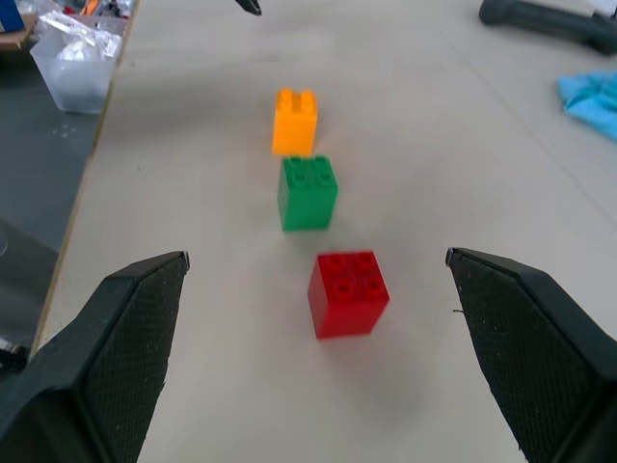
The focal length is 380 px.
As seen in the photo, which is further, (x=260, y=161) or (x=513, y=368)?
(x=260, y=161)

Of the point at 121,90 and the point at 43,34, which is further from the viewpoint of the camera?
the point at 43,34

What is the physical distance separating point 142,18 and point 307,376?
0.44m

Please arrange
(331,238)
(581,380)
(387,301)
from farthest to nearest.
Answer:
(331,238), (387,301), (581,380)

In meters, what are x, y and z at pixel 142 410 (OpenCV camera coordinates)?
(-0.030, 0.034, 0.071)

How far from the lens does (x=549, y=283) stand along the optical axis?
0.239 ft

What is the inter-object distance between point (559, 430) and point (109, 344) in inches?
2.97

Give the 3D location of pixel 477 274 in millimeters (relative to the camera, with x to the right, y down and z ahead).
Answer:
(41, 11, 88)

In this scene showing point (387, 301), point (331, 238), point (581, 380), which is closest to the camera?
point (581, 380)

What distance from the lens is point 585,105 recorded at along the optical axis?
403mm

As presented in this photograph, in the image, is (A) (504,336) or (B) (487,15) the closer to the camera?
(A) (504,336)

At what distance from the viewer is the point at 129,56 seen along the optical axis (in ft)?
1.23

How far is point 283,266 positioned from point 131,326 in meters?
0.17

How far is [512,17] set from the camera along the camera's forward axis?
0.55 m

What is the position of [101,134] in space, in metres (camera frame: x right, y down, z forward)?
(-0.157, -0.074, 0.294)

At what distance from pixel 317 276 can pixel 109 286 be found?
0.14m

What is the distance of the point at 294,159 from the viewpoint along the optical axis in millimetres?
245

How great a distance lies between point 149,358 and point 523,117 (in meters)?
0.44

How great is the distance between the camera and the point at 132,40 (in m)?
0.40

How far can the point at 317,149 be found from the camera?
0.32 meters

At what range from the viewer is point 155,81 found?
13.90 inches

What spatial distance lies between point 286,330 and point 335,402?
0.149ft

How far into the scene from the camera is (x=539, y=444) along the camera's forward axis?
0.07 metres
